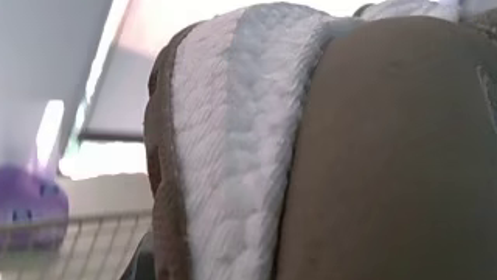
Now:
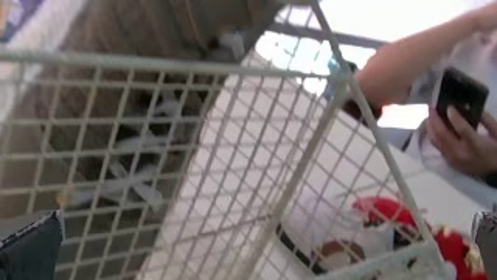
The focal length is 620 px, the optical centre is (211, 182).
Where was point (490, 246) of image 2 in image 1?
on the gripper
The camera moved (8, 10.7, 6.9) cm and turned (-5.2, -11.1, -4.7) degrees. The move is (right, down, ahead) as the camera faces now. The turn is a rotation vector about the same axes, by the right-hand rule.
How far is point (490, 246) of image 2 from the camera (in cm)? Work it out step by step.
Match in image 1: it moves with the camera, so can't triangulate
Depth: about 10.1 cm
